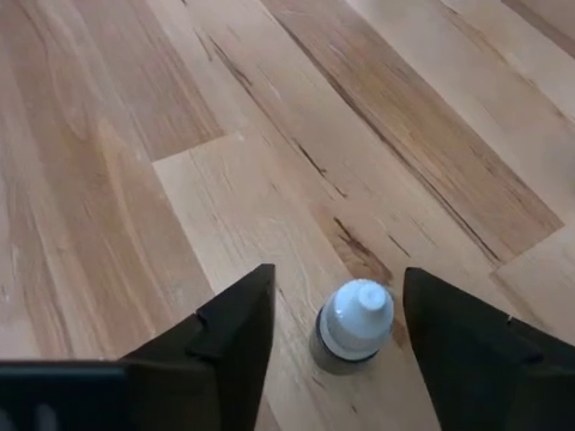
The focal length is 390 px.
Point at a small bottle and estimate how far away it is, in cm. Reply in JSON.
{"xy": [355, 316], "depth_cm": 8.5}
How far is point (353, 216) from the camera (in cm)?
14.7
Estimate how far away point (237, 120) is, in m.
0.17
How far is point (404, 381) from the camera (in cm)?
11.9
